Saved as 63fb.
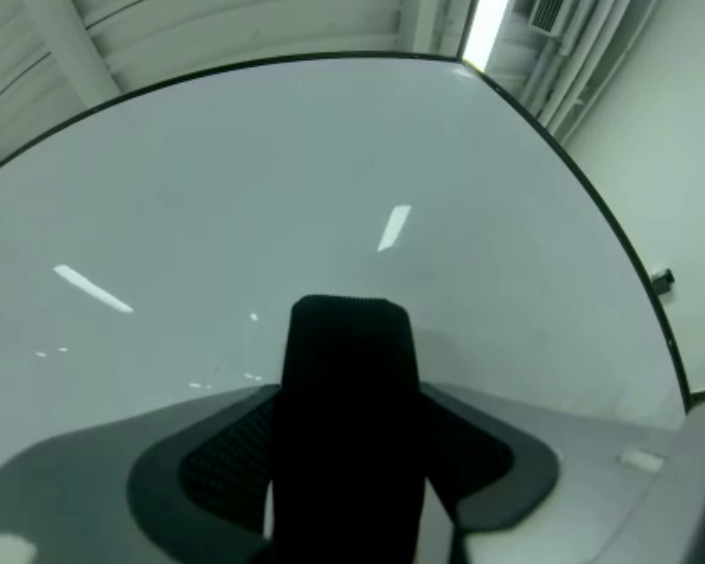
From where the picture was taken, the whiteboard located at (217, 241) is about 131 millimeters away.
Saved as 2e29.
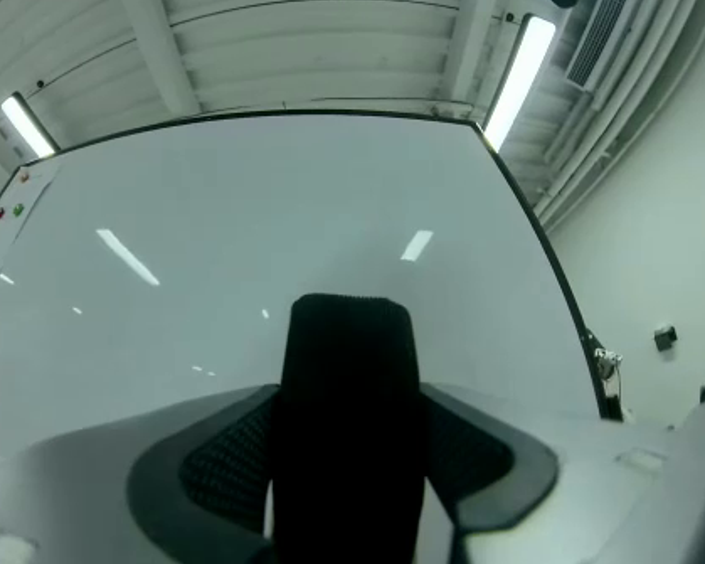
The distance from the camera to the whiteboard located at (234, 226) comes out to 275 millimeters.
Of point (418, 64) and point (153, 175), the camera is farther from point (418, 64).
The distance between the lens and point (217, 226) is 273 millimeters.
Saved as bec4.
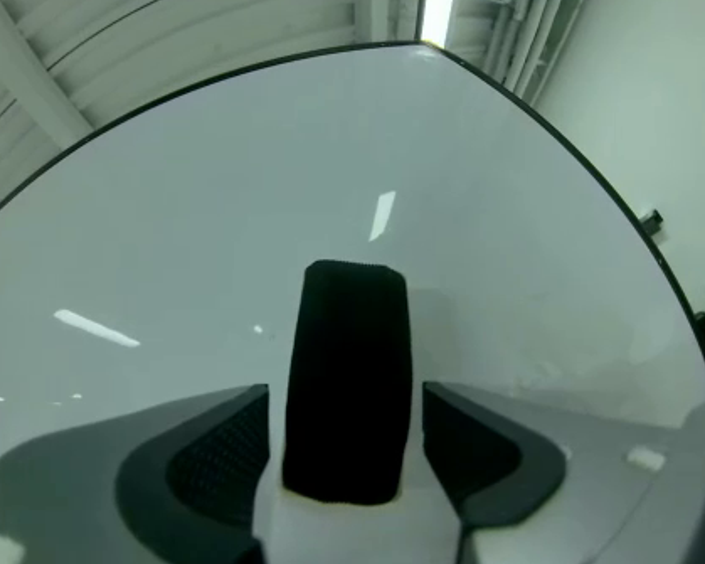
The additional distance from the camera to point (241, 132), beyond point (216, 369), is 68 millimeters.
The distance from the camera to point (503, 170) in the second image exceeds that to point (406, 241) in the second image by 100 millimeters.
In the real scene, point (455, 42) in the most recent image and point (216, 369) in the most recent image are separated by 2122 millimeters, point to point.
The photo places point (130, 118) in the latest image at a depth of 199 millimeters.
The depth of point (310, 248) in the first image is 135 millimeters.
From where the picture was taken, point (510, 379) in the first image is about 116 millimeters away.
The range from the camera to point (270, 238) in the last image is 144 millimeters.
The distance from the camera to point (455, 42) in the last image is 1225 millimeters.
